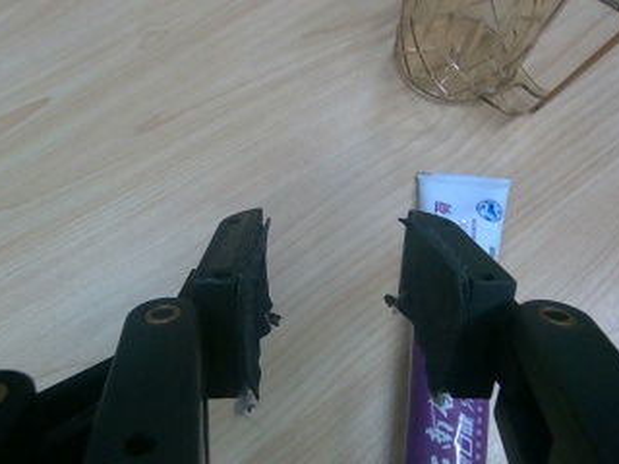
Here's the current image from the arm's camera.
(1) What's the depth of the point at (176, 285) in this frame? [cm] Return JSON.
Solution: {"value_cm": 20.8}
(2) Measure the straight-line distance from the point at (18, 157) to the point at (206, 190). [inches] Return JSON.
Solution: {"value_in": 4.4}
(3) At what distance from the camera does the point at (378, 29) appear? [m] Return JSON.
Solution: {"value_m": 0.264}
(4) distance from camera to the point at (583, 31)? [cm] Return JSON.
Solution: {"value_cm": 26.3}
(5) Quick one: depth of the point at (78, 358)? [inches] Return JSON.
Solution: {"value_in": 7.7}
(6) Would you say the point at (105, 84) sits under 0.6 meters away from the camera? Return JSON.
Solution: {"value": true}
